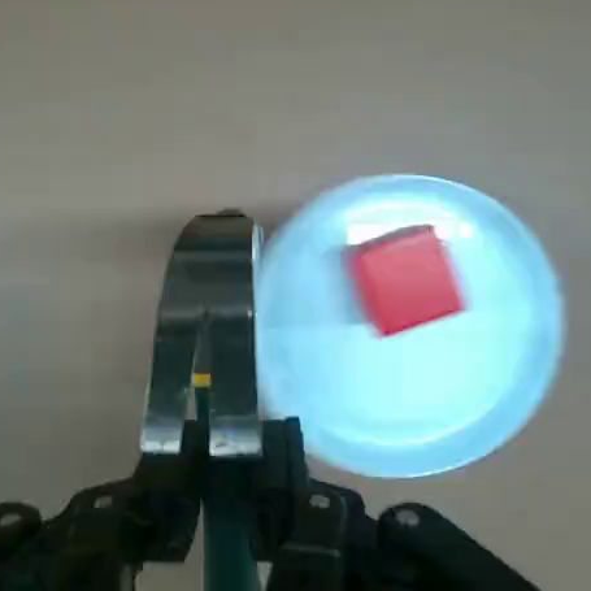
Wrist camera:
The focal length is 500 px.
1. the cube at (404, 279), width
5.3 centimetres
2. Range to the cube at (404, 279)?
26.6 centimetres
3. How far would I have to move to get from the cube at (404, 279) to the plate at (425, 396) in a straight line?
9.2 centimetres
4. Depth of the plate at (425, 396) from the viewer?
31.5 centimetres
